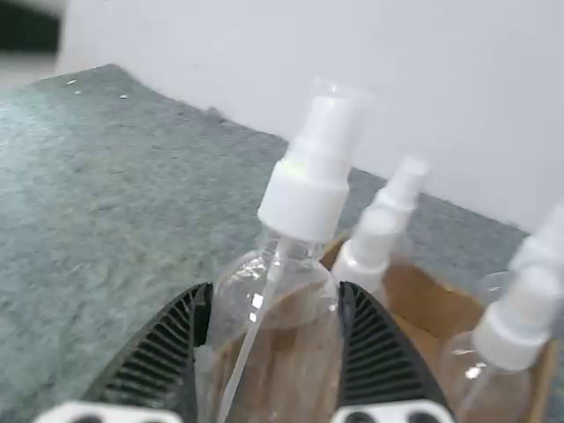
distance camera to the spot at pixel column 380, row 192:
9.3 inches
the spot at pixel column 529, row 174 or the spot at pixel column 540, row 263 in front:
the spot at pixel column 540, row 263
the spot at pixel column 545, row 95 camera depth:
15.4 inches
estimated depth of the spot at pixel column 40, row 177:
17.4 inches
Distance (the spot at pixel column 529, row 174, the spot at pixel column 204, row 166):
14.6 inches
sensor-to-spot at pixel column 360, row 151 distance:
20.7 inches
